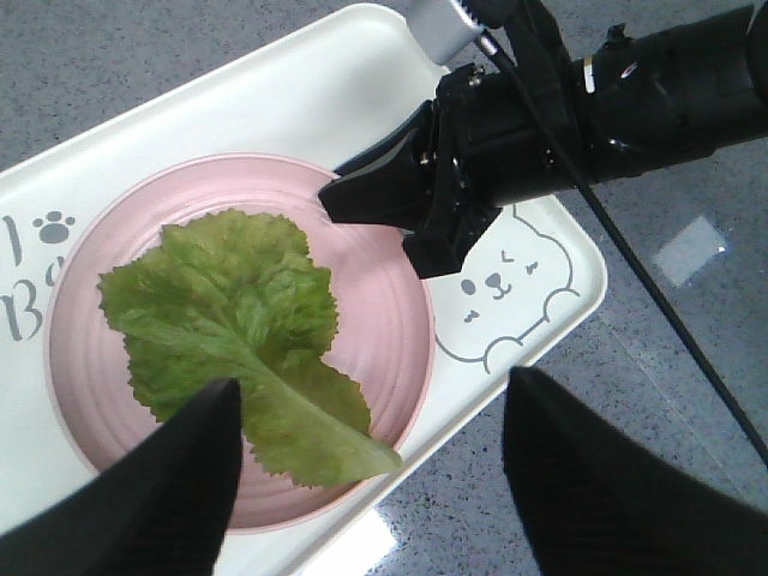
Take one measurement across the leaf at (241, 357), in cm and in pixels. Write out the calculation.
Real size: about 14.5 cm
Opposite edges: (190, 222), (284, 471)
Size in the image = sqrt((284 - 190)^2 + (471 - 222)^2) = 266 px
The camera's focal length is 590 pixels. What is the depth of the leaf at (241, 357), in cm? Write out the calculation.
Depth = focal length * real size / size in the image = 590 * 14.5 / 266 = 32.2 cm
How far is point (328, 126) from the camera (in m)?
0.394
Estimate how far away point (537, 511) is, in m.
0.103
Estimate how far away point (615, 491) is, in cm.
7.5
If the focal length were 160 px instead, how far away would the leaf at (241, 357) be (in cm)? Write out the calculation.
Depth = focal length * real size / size in the image = 160 * 14.5 / 266 = 8.7 cm
